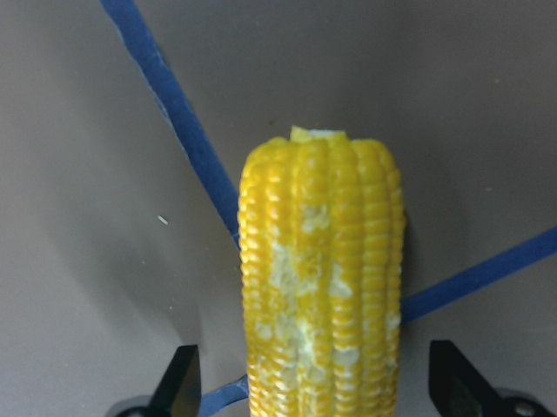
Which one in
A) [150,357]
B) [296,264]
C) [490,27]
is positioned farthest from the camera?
[150,357]

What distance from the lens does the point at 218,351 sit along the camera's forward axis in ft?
0.55

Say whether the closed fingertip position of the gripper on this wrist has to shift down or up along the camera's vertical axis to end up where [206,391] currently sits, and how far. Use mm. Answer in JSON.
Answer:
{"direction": "down", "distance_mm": 19}

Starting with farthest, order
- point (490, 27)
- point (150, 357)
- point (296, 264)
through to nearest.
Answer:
point (150, 357), point (490, 27), point (296, 264)

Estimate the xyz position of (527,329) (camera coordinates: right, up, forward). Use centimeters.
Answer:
(10.2, -4.9, 16.6)

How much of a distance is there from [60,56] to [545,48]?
0.17m

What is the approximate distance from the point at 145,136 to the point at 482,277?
0.466 ft

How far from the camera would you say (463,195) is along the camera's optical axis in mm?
155

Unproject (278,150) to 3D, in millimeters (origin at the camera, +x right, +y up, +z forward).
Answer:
(-1, 17, 113)

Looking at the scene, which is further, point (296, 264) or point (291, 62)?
point (291, 62)

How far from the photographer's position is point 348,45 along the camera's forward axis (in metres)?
0.14

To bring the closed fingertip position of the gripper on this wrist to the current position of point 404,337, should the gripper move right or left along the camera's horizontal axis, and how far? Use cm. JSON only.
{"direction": "right", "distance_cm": 3.8}

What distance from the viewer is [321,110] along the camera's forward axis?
0.487 feet

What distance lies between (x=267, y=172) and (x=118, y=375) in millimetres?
116

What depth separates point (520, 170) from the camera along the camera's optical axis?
0.503ft

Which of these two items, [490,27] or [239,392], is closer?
[490,27]

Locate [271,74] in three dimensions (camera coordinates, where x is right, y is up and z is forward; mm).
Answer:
(-4, 49, 146)

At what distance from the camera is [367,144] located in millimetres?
112

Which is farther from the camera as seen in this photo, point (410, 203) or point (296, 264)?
point (410, 203)

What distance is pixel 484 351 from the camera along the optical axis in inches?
6.61

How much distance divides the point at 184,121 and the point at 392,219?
0.275 feet

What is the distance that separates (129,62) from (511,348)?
0.19m

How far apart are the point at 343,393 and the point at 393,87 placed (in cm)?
10.5

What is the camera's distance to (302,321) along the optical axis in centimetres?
11.2

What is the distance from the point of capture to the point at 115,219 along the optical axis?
155 millimetres

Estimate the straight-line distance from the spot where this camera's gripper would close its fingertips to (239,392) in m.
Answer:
0.04

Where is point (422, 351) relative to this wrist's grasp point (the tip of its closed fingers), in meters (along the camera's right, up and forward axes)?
(0.046, -0.001, 0.007)
